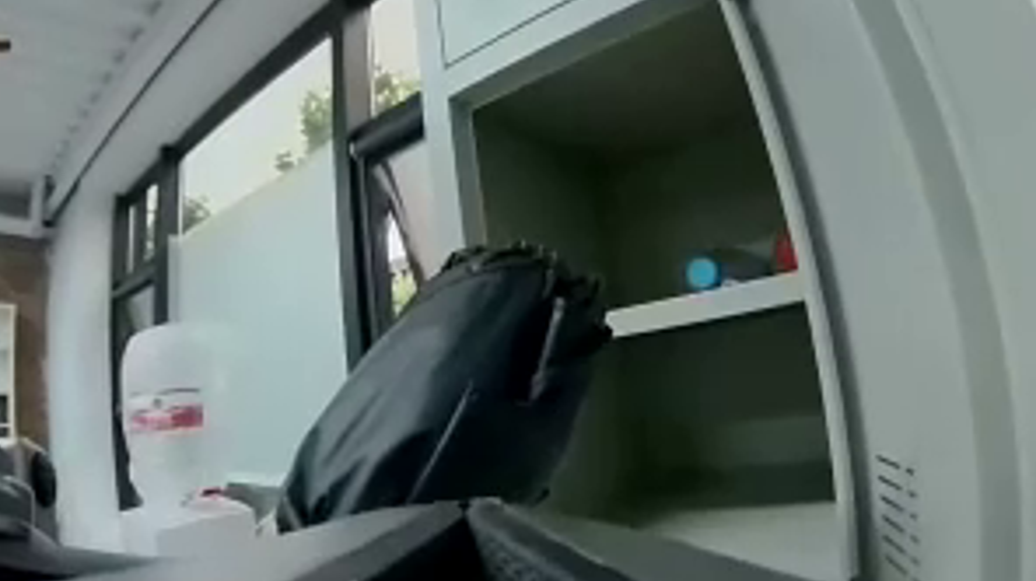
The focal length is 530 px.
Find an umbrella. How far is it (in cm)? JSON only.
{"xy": [442, 369], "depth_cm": 15.6}
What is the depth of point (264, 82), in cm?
223.6
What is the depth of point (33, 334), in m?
3.323
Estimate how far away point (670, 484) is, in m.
0.641
